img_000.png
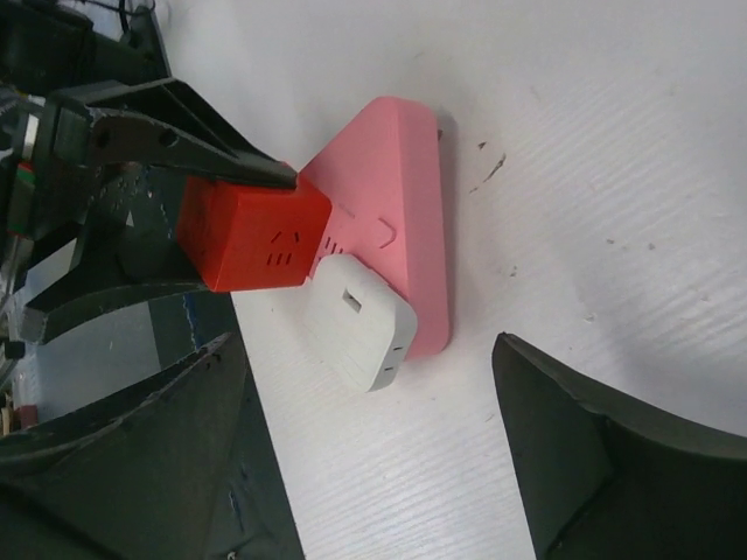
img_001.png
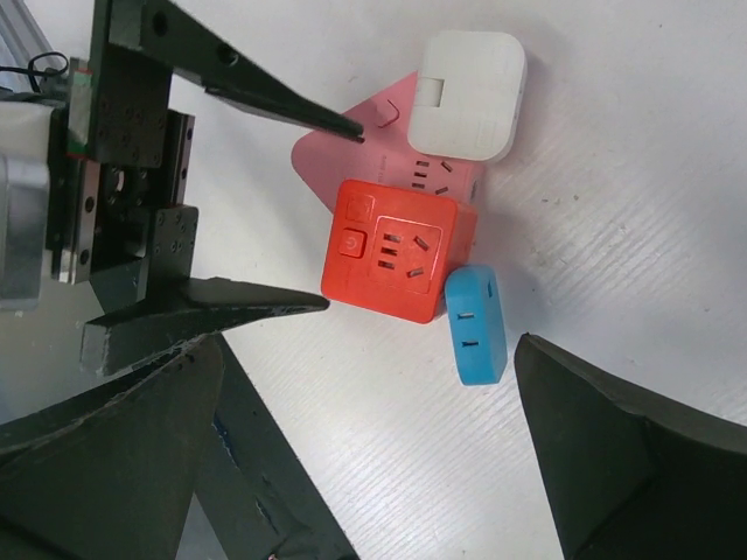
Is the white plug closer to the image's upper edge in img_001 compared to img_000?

Yes

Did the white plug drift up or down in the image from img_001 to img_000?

Down

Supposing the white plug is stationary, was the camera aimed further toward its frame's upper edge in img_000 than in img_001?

Yes

